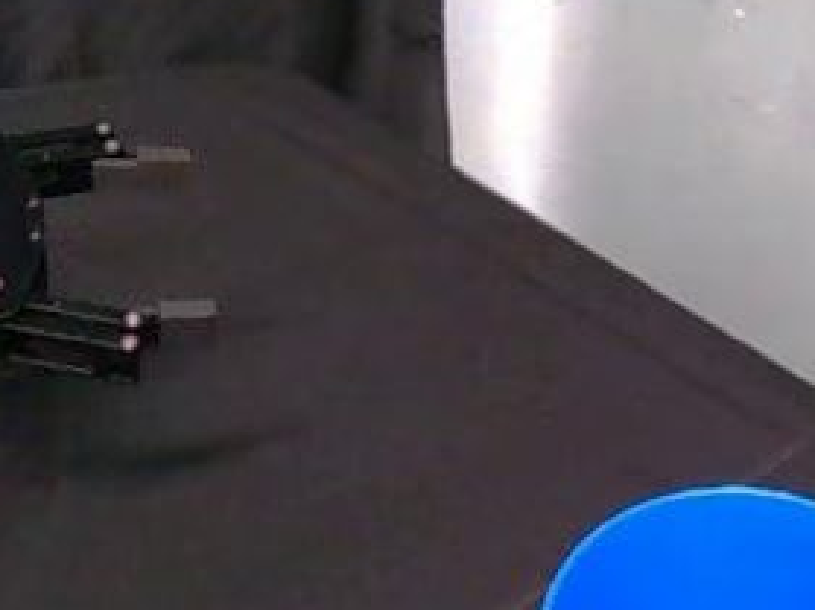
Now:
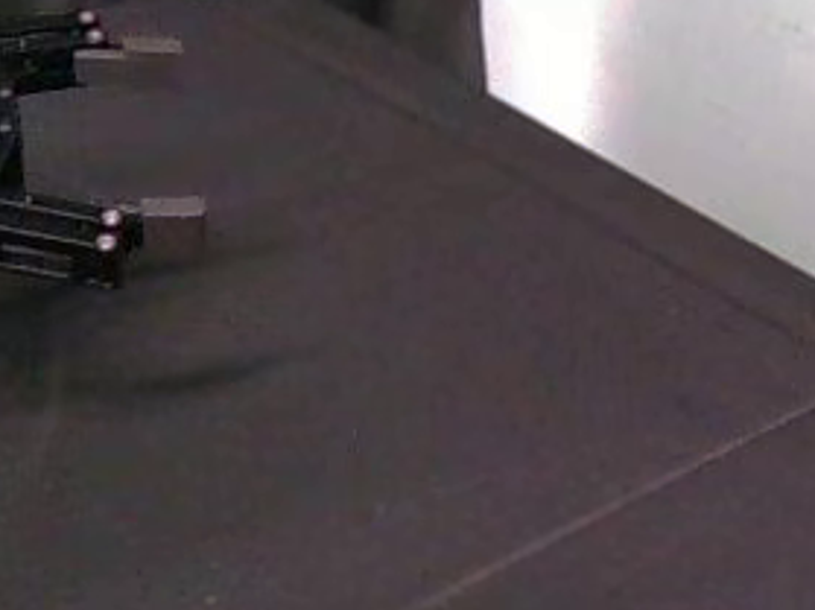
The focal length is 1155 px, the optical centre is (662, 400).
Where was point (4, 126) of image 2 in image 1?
[34, 235]
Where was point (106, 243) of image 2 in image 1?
[129, 344]
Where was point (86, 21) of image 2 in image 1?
[103, 133]
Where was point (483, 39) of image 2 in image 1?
[447, 106]
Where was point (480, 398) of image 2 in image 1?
[459, 472]
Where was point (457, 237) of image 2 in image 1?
[432, 314]
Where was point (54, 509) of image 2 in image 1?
[72, 580]
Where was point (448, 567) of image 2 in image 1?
out of view
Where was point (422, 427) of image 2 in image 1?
[406, 500]
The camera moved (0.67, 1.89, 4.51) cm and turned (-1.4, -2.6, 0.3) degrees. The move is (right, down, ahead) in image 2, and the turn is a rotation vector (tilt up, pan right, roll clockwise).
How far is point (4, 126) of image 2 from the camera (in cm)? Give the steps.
Match in image 1: (34, 235)
Lens distortion: too large to triangulate
Estimated depth ≈ 34.1 cm
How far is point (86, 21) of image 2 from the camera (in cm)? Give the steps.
Match in image 1: (103, 133)
Lens distortion: small
With the camera's turn undone = (103, 133) rotated by (1.4, 2.6, -0.3) degrees = (162, 112)
Parallax in y = 112 - 21 = 91 px
Pixels from centre = 112 - 400 = -288 px
Depth = (focal length · move down - pixels from centre · move ahead) / parallax = (1155 · 1.89 - (-288) · 4.51) / 91 = (2182.95 - (-1298.88)) / 91 = 3481.83 / 91 = 38.3 cm
